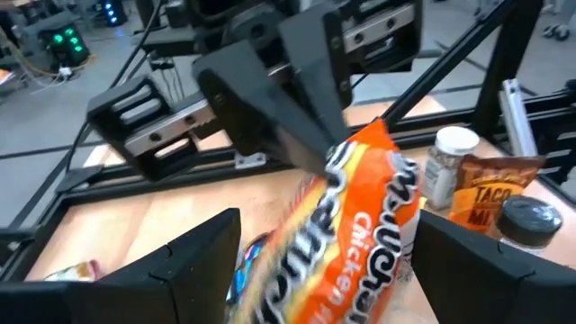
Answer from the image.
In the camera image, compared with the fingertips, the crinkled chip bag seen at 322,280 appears lower.
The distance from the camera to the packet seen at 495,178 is 29.9 cm.
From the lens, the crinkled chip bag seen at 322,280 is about 7.2 cm away.
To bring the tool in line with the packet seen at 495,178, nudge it right.
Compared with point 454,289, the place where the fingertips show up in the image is higher.
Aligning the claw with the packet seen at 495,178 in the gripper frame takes 20.2 cm right and 6.0 cm down.
